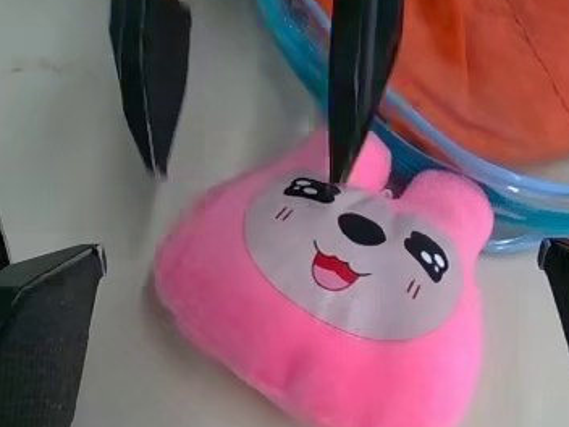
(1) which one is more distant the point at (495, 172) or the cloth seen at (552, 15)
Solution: cloth seen at (552, 15)
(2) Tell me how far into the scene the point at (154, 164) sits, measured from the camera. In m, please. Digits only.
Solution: 0.185
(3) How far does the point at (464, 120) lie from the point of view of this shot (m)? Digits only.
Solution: 0.241
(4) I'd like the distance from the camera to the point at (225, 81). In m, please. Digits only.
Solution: 0.267
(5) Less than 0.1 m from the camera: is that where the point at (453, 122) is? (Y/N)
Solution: N
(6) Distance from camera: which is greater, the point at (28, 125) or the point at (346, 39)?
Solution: point at (28, 125)
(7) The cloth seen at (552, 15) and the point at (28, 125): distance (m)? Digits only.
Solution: 0.220
